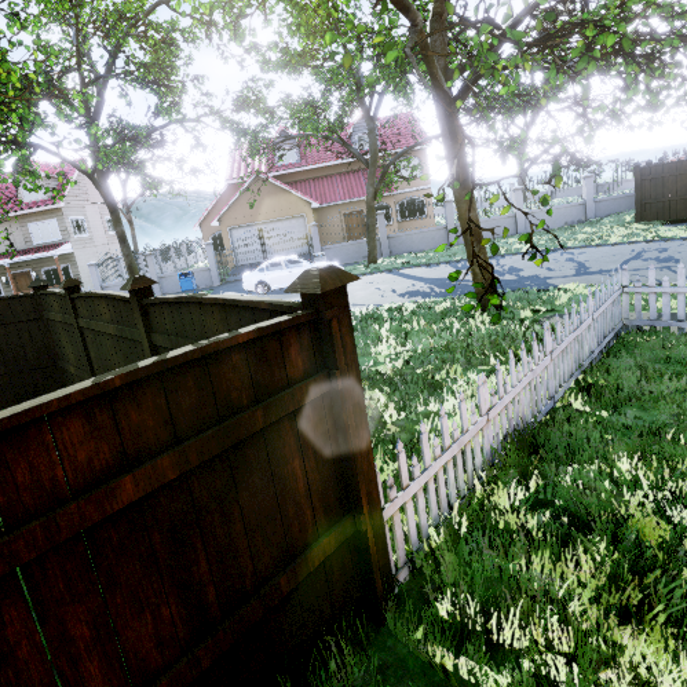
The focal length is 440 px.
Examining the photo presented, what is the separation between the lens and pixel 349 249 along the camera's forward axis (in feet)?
79.2

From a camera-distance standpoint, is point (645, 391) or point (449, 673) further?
point (645, 391)

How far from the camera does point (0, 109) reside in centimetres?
771

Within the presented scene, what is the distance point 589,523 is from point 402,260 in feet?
59.9

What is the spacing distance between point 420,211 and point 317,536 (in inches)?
1314

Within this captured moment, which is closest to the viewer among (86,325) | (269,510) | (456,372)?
(269,510)

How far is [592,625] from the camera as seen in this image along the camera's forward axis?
285cm

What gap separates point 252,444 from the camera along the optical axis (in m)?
2.43

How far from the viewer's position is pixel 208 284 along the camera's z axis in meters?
24.2

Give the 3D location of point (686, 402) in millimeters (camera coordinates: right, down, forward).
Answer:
(3945, 654, 5531)

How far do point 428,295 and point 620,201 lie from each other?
664 inches

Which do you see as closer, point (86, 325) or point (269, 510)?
point (269, 510)

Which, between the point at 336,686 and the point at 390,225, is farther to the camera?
the point at 390,225

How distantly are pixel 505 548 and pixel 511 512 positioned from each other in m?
0.66

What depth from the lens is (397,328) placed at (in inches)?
393

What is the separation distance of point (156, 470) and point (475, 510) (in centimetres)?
307

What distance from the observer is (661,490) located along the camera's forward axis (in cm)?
399

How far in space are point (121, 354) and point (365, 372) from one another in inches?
161

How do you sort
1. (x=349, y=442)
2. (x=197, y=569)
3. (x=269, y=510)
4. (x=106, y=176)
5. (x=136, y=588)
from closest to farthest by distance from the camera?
1. (x=136, y=588)
2. (x=197, y=569)
3. (x=269, y=510)
4. (x=349, y=442)
5. (x=106, y=176)

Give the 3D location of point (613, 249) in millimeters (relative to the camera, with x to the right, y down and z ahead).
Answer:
(9629, -3434, 16434)

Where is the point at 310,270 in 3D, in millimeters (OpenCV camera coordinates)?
(-208, -452, 2658)

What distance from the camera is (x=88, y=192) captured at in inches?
1186

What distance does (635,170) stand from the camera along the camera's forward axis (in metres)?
19.9
